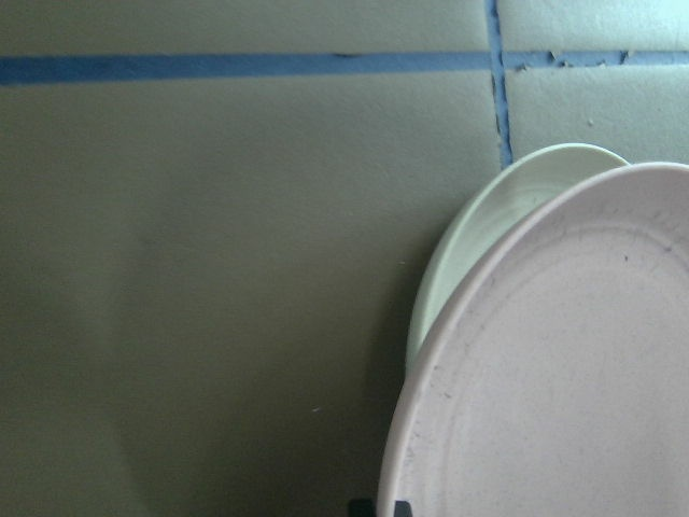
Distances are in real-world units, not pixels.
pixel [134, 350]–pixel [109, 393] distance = 1.8 centimetres
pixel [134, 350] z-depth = 19.0 centimetres
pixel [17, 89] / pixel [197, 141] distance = 6.1 centimetres
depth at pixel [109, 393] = 18.6 centimetres
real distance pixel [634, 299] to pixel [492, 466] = 9.7 centimetres
